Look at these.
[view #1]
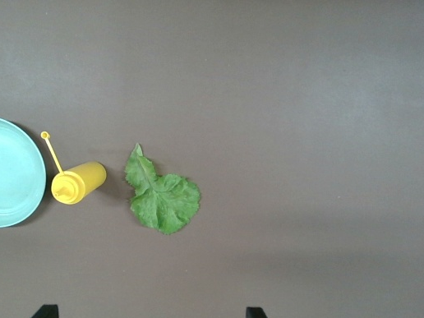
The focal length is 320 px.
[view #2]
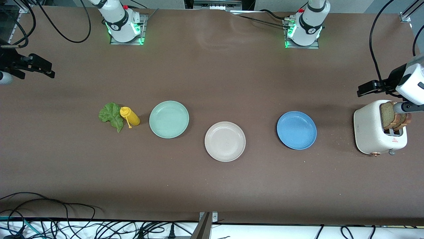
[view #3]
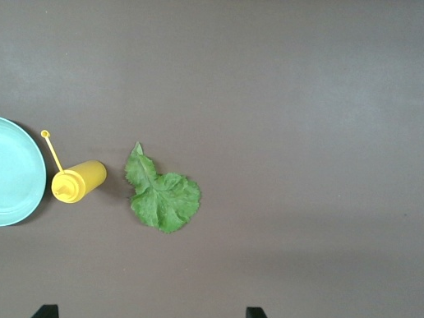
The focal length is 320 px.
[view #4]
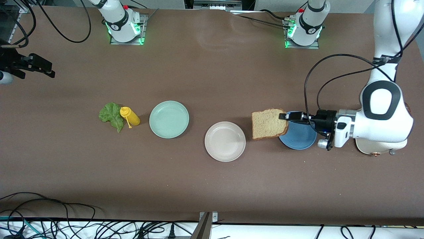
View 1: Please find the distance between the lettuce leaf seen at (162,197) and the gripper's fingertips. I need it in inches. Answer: 16.3 in
